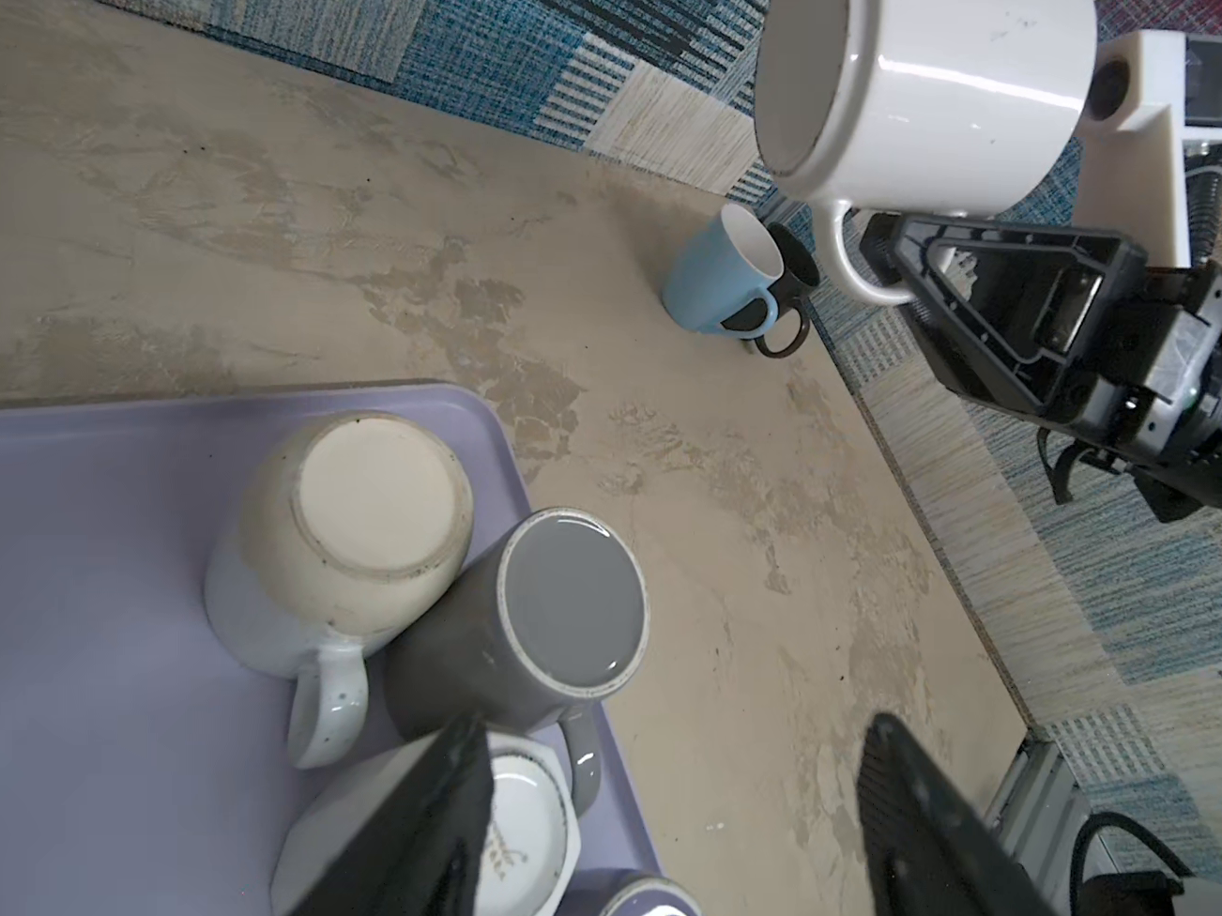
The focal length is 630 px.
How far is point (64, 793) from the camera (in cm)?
22.2
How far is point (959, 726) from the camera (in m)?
0.612
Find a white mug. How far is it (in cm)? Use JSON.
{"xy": [339, 554], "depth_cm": 23.1}
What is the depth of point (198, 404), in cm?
30.4
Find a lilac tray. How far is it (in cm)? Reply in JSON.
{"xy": [64, 792], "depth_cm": 22.2}
